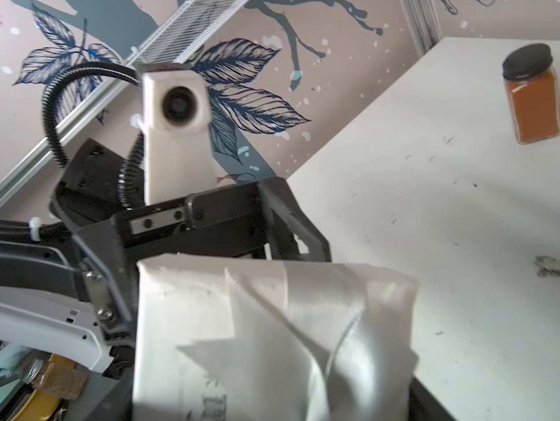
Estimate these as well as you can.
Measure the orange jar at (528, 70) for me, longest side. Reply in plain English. About 11.0 cm, I think.
